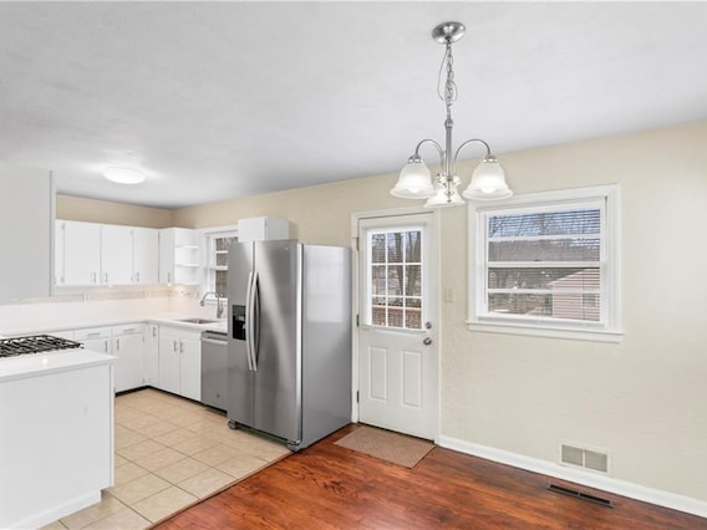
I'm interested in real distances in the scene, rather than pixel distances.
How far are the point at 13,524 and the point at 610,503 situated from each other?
3.57 metres

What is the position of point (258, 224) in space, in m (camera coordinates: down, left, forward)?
(-0.44, 1.04, 4.33)

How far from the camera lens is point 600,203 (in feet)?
9.07

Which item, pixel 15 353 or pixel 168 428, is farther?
pixel 168 428

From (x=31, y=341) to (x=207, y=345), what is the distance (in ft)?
5.06

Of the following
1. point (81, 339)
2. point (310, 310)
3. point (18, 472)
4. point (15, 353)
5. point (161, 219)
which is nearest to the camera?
point (18, 472)

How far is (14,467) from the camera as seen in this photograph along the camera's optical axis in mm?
2213

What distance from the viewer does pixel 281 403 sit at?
3.41m

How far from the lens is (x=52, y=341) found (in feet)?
10.2

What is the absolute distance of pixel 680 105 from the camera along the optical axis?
7.21ft

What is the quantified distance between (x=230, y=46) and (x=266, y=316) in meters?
2.33

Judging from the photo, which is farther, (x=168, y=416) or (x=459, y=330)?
(x=168, y=416)

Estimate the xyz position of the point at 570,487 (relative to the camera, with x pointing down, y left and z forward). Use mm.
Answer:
(1550, -1514, 2739)

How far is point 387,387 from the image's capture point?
3759 millimetres

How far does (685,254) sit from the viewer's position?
2.46 meters

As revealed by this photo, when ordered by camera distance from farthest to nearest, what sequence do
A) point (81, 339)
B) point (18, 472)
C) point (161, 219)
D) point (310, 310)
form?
point (161, 219)
point (81, 339)
point (310, 310)
point (18, 472)

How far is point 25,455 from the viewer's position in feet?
7.41

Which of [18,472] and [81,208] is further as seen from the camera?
[81,208]

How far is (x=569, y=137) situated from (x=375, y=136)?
1.35 meters

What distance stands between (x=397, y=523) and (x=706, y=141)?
2996mm

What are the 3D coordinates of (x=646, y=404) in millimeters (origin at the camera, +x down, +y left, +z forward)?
(919, -1923, 2573)

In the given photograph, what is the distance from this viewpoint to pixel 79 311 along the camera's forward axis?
497 centimetres

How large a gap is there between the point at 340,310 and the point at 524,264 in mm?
1708
